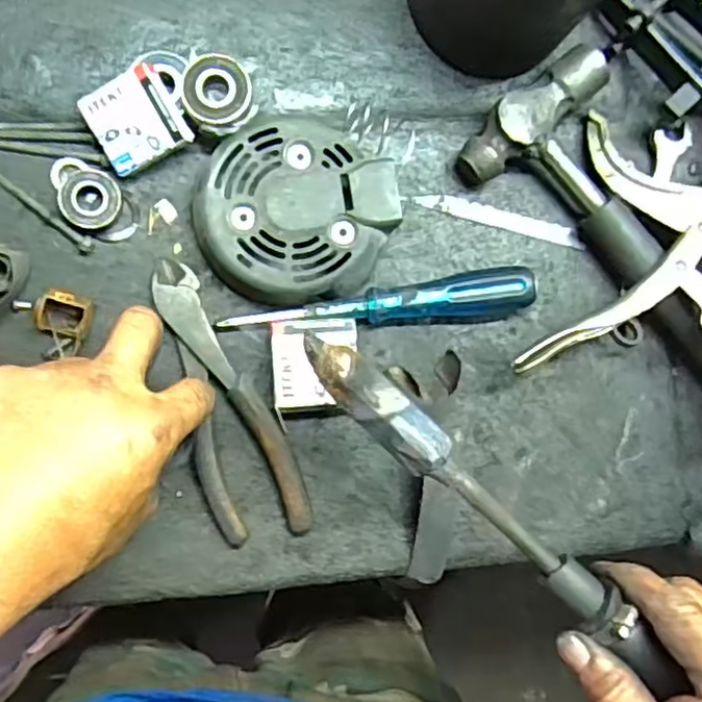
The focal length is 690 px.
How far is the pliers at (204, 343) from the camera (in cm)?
41.1
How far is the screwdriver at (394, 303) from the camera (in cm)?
42.2
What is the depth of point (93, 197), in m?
0.40
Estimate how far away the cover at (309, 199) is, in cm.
41.6
